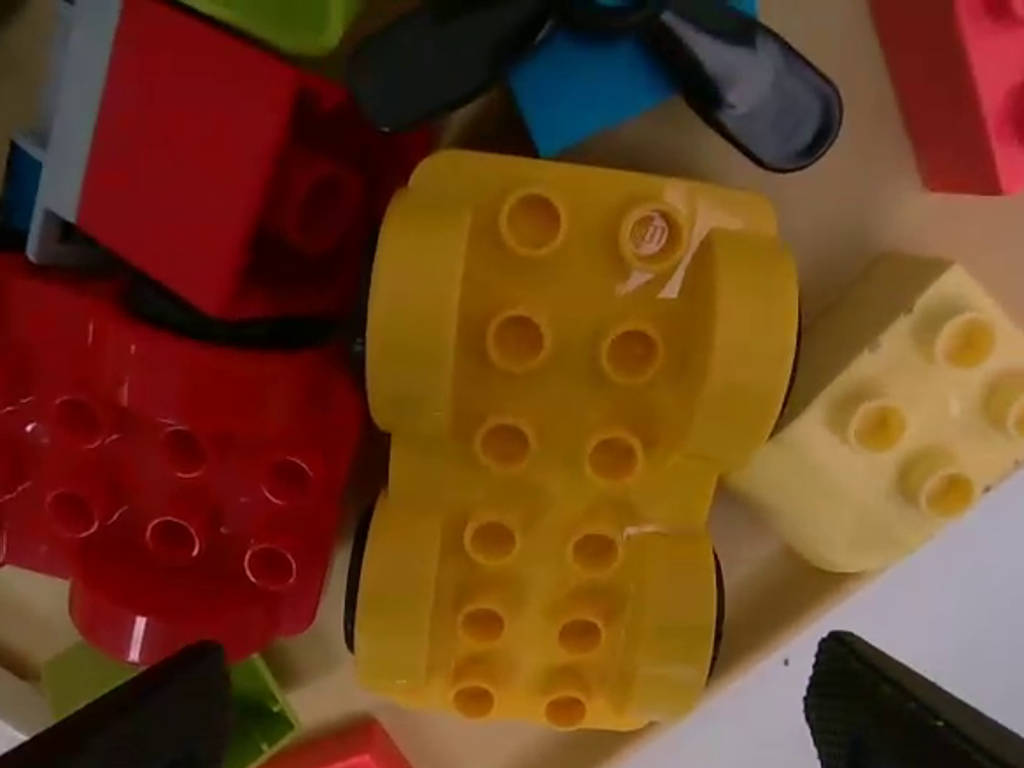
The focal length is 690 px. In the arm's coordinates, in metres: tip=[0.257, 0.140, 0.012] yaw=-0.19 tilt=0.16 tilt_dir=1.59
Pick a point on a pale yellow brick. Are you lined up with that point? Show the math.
Pale yellow brick: at (925, 411)
Spot straight below the gripper: (526, 604)
Offset right in the picture ≈ 0.060 m
Offset up in the picture ≈ 0.033 m
Picture right, in the arm's axes = (cos(yaw), sin(yaw)) = (cos(-0.19), sin(-0.19)) = (0.982, -0.189)
Picture up, in the arm's axes = (-sin(yaw), cos(yaw)) = (0.189, 0.982)
Move = offset right · picture right + offset up · picture up = 0.060 · (0.982, -0.189) + 0.033 · (0.189, 0.982) = (0.065, 0.021) m
Target = tip + move = (0.257, 0.140) + (0.065, 0.021) = (0.322, 0.161) m
Length of the move = √(0.065² + 0.021²) = 0.068 m
Lined up (within 0.02 m)? 0.068 ≥ 0.02, so no
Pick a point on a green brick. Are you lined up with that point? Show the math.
Green brick: at (254, 719)
Spot straight below the gripper: (526, 604)
Offset right in the picture ≈ -0.055 m
Offset up in the picture ≈ -0.036 m
Picture right, in the arm's axes = (cos(yaw), sin(yaw)) = (cos(-0.19), sin(-0.19)) = (0.982, -0.189)
Picture up, in the arm's axes = (-sin(yaw), cos(yaw)) = (0.189, 0.982)
Move = offset right · picture right + offset up · picture up = -0.055 · (0.982, -0.189) + (-0.036) · (0.189, 0.982) = (-0.061, -0.025) m
Target = tip + move = (0.257, 0.140) + (-0.061, -0.025) = (0.196, 0.115) m
Length of the move = √((-0.061)² + (-0.025)²) = 0.066 m
Lined up (within 0.02 m)? 0.066 ≥ 0.02, so no
